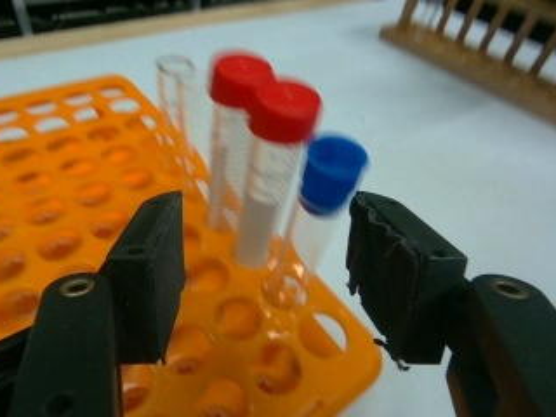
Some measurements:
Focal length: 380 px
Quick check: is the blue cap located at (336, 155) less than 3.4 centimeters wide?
yes

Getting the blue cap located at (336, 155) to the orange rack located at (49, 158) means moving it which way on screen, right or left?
left

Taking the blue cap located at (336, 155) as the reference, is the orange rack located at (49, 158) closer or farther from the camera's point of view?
farther

